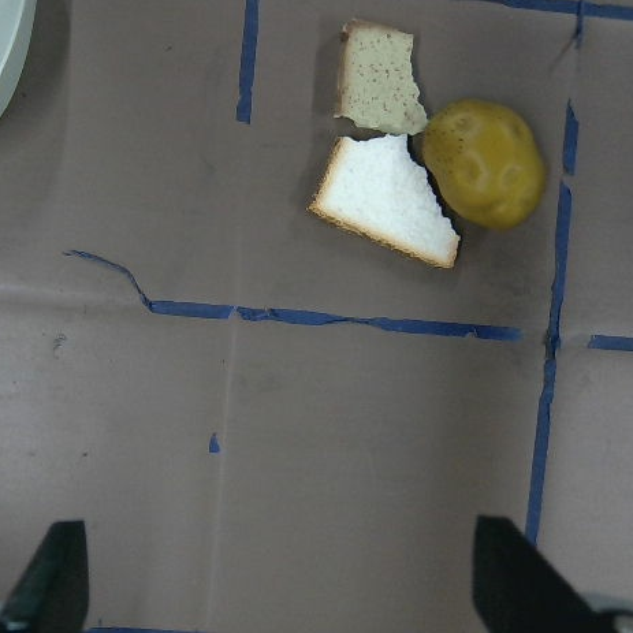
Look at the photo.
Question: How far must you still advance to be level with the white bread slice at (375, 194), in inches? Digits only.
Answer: 11.5

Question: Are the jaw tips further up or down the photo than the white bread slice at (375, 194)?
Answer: down

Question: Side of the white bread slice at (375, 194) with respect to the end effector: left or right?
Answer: right

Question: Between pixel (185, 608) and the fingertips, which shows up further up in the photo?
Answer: the fingertips

